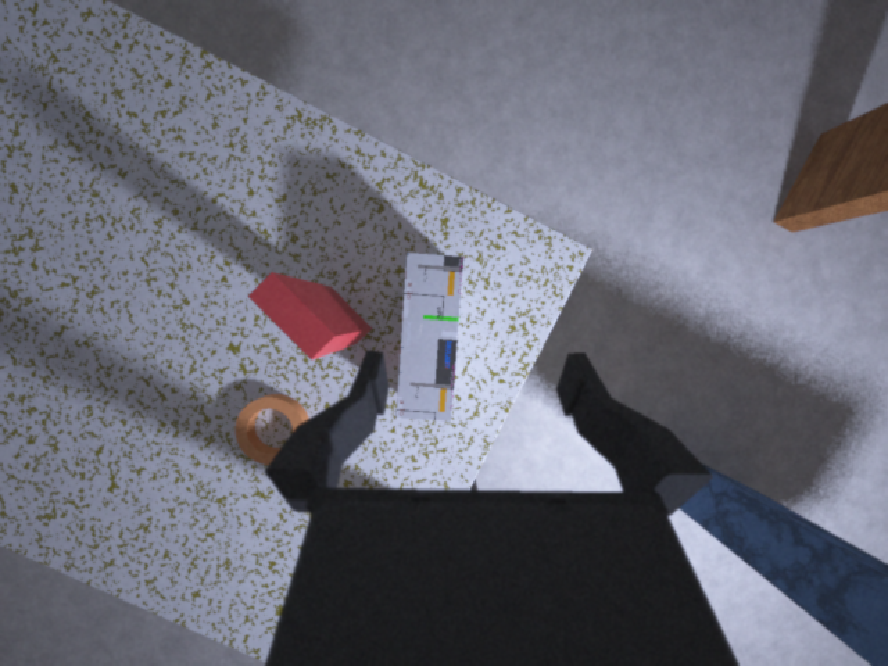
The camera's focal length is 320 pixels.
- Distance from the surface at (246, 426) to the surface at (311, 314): 30.9 centimeters
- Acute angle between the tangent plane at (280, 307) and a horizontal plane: 0 deg
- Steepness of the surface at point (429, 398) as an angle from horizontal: 0 deg
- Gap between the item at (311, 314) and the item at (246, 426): 14.2 centimeters
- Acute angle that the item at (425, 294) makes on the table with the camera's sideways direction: 86 deg
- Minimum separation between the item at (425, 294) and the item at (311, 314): 6.2 centimeters
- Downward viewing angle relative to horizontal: 87 deg
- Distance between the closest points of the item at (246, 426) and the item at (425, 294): 16.9 centimeters
